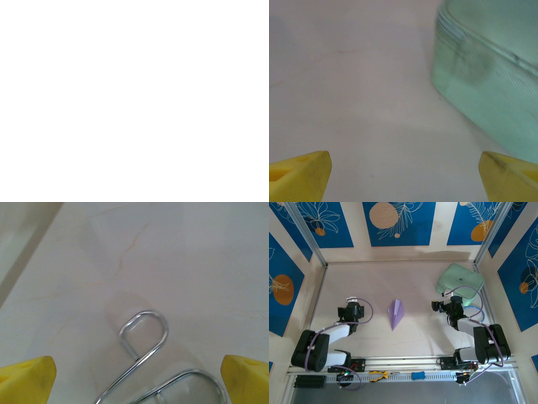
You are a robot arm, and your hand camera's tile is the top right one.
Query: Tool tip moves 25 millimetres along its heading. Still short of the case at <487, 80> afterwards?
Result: yes
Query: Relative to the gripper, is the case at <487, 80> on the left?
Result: no
